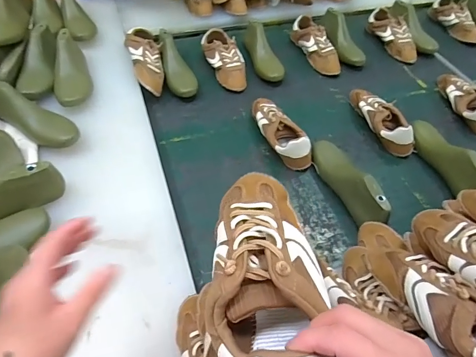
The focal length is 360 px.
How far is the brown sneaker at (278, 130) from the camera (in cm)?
82.9
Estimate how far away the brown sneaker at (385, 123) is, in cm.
88.0
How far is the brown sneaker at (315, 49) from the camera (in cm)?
106.1
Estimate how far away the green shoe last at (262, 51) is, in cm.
102.2
